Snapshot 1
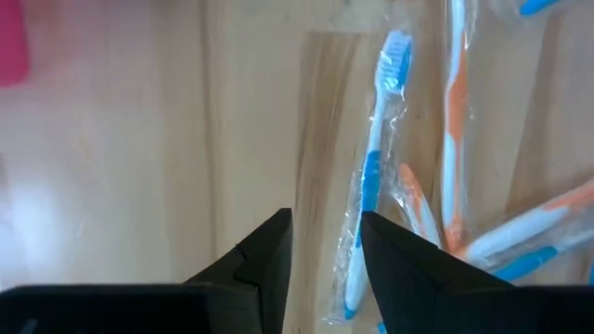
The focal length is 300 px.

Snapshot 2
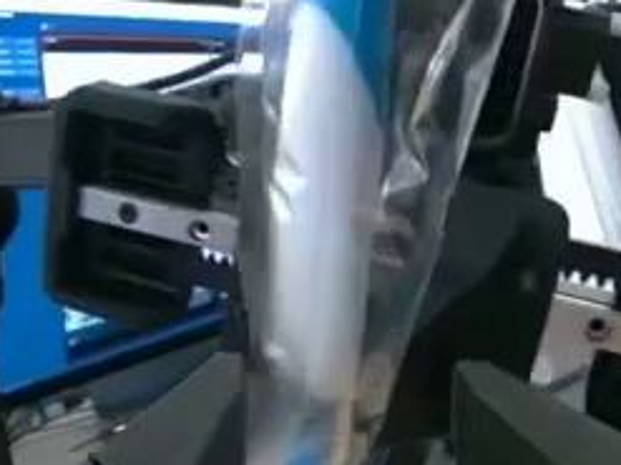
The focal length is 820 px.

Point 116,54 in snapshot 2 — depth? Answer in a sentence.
It's roughly 878 mm from the lens.
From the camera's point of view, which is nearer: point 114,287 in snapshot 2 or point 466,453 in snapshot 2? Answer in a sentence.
Point 466,453 in snapshot 2 sits closer.
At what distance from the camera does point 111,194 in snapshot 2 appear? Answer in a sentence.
The camera is 212 mm from point 111,194 in snapshot 2.
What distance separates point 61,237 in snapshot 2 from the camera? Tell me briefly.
Roughly 215 mm.
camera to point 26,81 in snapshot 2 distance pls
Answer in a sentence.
The camera is 788 mm from point 26,81 in snapshot 2.
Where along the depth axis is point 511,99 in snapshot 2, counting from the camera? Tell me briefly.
Roughly 202 mm from the viewpoint.
